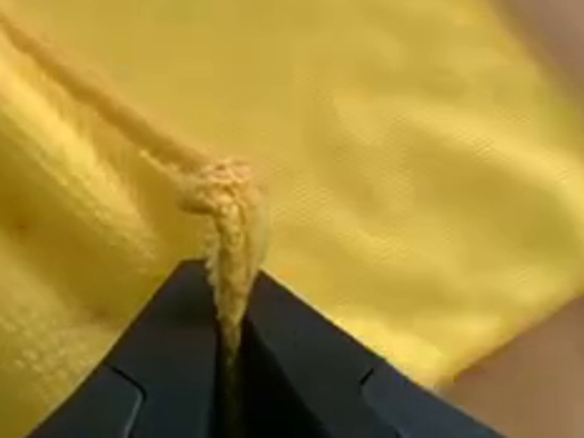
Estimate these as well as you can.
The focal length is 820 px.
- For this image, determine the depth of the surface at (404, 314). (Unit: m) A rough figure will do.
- It's 0.28 m away.
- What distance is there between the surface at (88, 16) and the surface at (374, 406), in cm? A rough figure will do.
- Estimated: 25 cm.
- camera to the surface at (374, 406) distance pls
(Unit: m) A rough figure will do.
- Around 0.07 m.
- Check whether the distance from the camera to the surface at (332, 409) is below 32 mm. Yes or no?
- No.
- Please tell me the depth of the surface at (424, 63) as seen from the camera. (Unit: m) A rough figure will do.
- The camera is 0.32 m from the surface at (424, 63).
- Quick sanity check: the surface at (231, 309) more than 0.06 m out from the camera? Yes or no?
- Yes.
